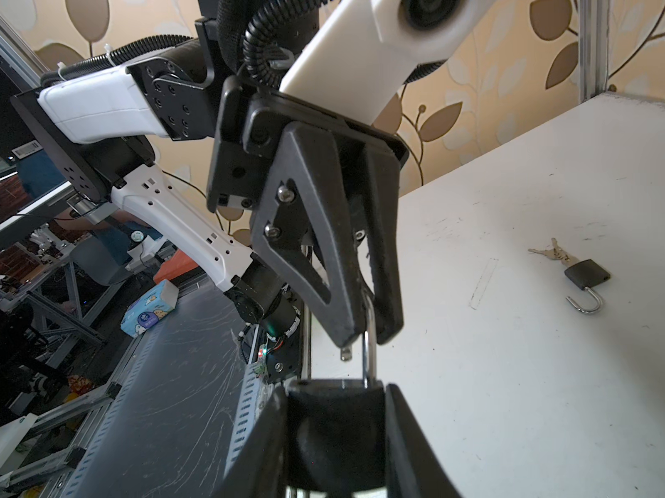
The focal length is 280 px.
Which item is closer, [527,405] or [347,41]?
[347,41]

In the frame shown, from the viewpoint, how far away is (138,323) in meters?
0.81

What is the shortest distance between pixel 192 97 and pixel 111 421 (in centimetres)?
69.6

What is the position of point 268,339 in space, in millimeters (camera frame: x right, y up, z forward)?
(-115, -154, 513)

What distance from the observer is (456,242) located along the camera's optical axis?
0.48 metres

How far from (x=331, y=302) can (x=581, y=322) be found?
34.9 cm

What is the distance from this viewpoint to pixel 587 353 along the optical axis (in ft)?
0.94

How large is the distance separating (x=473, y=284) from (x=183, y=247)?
427 millimetres

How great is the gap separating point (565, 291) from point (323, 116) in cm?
37.7

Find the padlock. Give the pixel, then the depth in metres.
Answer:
(334, 414), 0.080 metres

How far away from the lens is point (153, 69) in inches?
8.24

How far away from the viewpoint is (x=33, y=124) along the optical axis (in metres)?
0.31

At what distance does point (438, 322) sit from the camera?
39.6cm

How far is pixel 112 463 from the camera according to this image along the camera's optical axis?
0.52 metres

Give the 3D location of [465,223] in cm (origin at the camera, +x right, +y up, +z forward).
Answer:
(24.3, 4.3, 50.2)

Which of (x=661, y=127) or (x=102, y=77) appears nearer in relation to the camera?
(x=102, y=77)

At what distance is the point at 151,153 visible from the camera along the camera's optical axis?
1.288ft

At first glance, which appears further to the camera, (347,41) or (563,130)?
(563,130)
